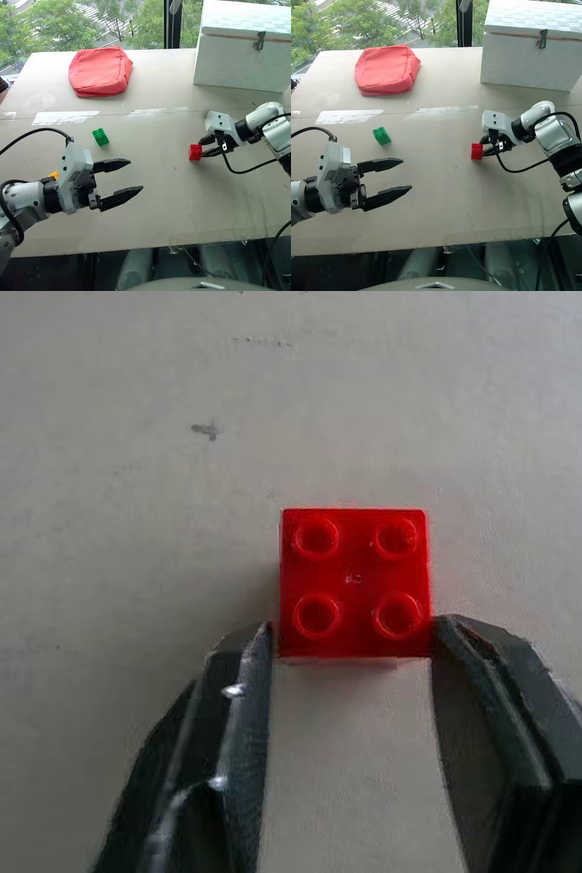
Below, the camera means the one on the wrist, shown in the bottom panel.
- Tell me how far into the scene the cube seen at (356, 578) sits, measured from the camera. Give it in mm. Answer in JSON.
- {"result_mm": 96}
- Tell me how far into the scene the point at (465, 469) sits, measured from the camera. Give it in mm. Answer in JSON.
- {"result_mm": 141}
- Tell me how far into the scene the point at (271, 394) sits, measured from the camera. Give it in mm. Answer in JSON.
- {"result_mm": 152}
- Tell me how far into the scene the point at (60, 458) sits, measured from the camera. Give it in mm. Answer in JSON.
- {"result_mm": 149}
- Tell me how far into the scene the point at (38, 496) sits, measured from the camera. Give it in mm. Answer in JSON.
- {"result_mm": 146}
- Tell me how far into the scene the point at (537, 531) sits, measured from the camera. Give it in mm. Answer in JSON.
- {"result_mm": 134}
